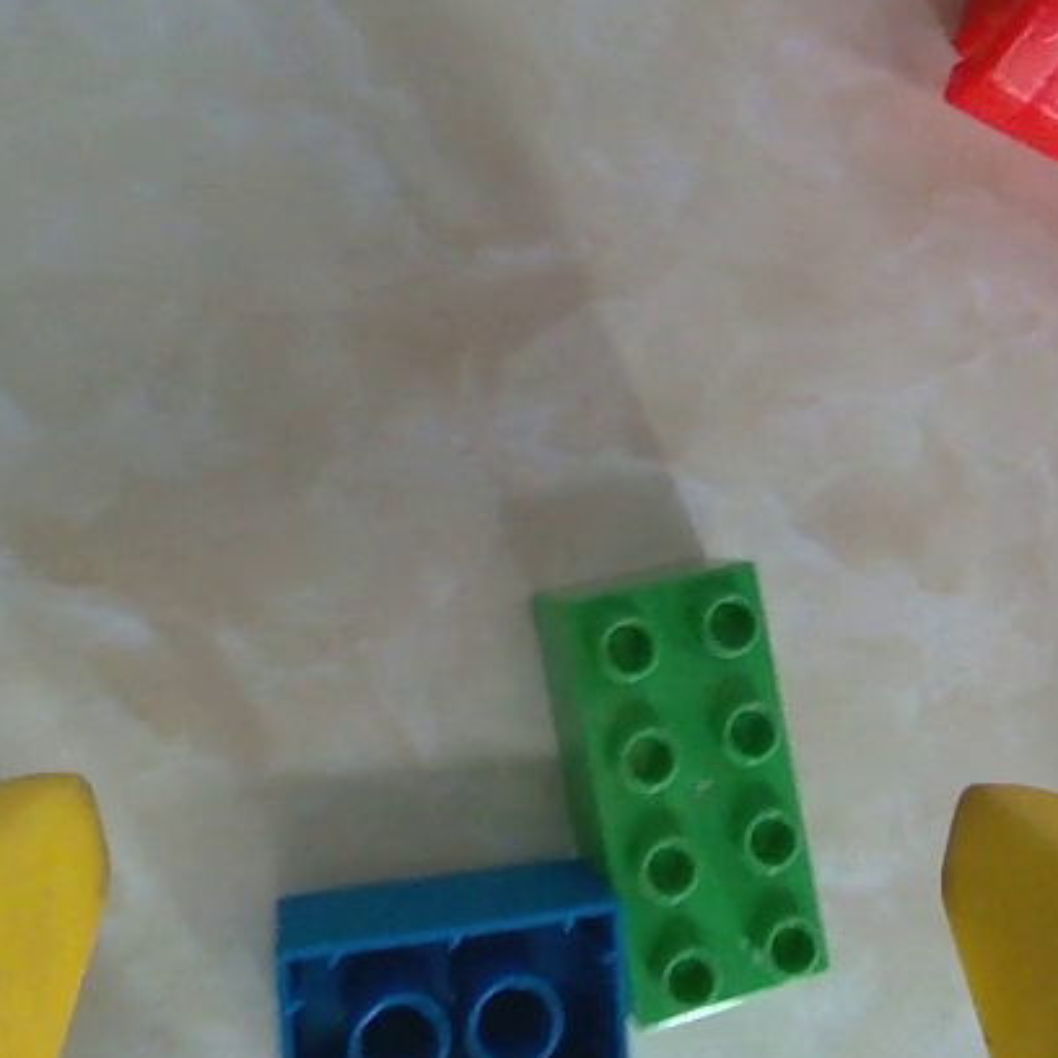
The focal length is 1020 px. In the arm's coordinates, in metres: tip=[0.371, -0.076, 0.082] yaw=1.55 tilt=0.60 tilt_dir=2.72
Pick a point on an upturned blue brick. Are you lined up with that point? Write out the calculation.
Upturned blue brick: pixel (452, 971)
Going straight down, the gripper lands at: (410, 717)
Error right in the picture ~ 0.003 m
Error up in the picture ~ -0.033 m
Picture right, in the arm's axes = (cos(yaw), sin(yaw)) = (cos(1.55), sin(1.55)) = (0.021, 1.000)
Picture up, in the arm's axes = (-sin(yaw), cos(yaw)) = (-1.000, 0.021)
Move = error right * picture right + error up * picture up = 0.003 * (0.021, 1.000) + (-0.033) * (-1.000, 0.021) = (0.033, 0.002) m
Goal = tip + move = (0.371, -0.076) + (0.033, 0.002) = (0.404, -0.074) m
Distance to move = sqrt(0.033**2 + 0.002**2) = 0.033 m
Lined up (within 0.02 m)? 0.033 >= 0.02, so no
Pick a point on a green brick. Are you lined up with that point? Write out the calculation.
Green brick: pixel (685, 794)
Going straight down, the gripper lands at: (410, 717)
Error right in the picture ~ 0.037 m
Error up in the picture ~ -0.010 m
Picture right, in the arm's axes = (cos(yaw), sin(yaw)) = (cos(1.55), sin(1.55)) = (0.021, 1.000)
Picture up, in the arm's axes = (-sin(yaw), cos(yaw)) = (-1.000, 0.021)
Move = error right * picture right + error up * picture up = 0.037 * (0.021, 1.000) + (-0.010) * (-1.000, 0.021) = (0.011, 0.037) m
Goal = tip + move = (0.371, -0.076) + (0.011, 0.037) = (0.382, -0.039) m
Distance to move = sqrt(0.011**2 + 0.037**2) = 0.039 m
Lined up (within 0.02 m)? 0.039 >= 0.02, so no
